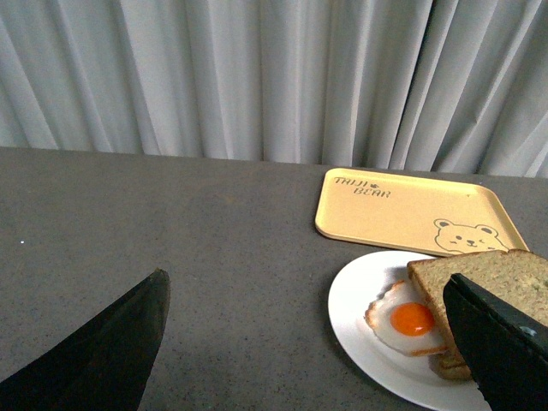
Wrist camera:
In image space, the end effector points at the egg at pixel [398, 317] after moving down.
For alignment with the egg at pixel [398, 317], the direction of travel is right.
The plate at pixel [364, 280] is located 13.3 inches from the end effector's fingertips.
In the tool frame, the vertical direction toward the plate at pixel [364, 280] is down.
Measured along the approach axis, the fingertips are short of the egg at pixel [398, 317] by 7.2 inches.
